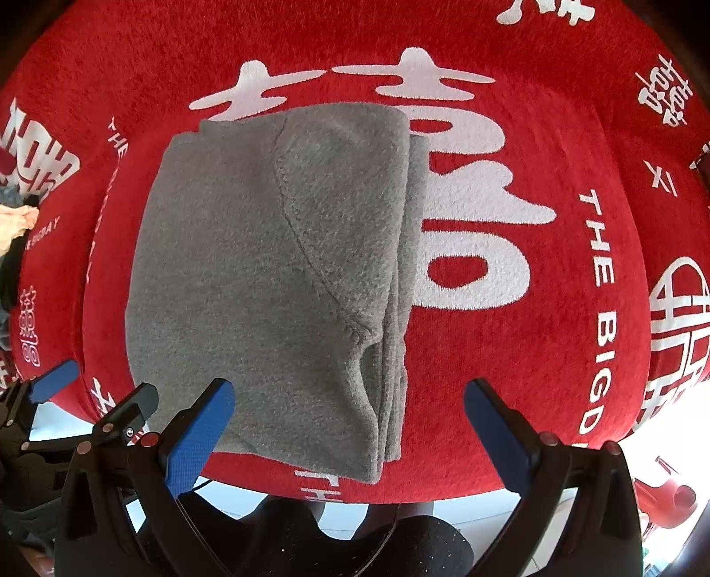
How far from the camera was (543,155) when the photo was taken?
193 millimetres

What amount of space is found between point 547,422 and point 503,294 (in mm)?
124

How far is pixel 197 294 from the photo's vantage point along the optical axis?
0.184 m

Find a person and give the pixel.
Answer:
(355,541)

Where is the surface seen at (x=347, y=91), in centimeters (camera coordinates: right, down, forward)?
(-0.3, -21.8, 22.2)

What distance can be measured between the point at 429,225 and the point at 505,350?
11.1 centimetres

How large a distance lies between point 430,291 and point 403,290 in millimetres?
29

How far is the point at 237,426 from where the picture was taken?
0.173 m

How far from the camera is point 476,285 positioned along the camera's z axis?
0.615 feet

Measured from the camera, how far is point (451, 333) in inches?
7.40

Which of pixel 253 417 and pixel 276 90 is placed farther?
pixel 276 90

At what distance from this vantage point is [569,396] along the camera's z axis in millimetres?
175

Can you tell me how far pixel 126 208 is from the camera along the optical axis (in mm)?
239

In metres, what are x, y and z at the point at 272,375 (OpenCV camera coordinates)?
(-0.052, 0.049, 0.173)

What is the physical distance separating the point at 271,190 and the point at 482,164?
0.579ft

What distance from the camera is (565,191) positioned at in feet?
0.612

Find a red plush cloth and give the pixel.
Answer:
(555,111)

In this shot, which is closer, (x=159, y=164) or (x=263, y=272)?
(x=263, y=272)
